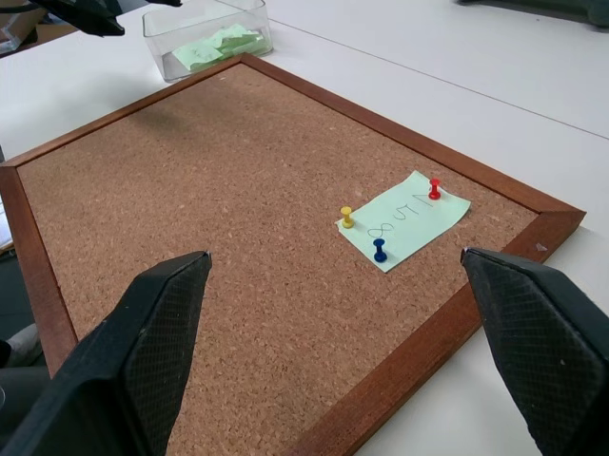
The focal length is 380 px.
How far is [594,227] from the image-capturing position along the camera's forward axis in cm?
23.0

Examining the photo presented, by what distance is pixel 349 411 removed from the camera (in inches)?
6.59

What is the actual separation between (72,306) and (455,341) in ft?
0.728

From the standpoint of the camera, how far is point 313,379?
18.1 cm

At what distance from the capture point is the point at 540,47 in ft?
1.266

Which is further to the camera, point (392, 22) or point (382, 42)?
point (392, 22)

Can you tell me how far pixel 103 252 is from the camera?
0.850 ft

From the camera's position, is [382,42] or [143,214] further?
[382,42]

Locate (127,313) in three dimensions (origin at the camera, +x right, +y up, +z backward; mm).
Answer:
(-31, -16, -68)

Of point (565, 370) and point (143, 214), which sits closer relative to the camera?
point (565, 370)

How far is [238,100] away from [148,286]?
334mm

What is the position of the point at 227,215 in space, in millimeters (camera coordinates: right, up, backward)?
(-50, 9, -266)

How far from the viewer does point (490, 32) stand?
0.425 m

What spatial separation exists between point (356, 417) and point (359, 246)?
0.099 meters

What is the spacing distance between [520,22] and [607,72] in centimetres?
13.6

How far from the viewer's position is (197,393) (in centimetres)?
18.4

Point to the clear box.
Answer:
[206,37]

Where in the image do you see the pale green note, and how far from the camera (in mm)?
[405, 219], 240 mm

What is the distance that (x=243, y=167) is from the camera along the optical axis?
30.1 centimetres
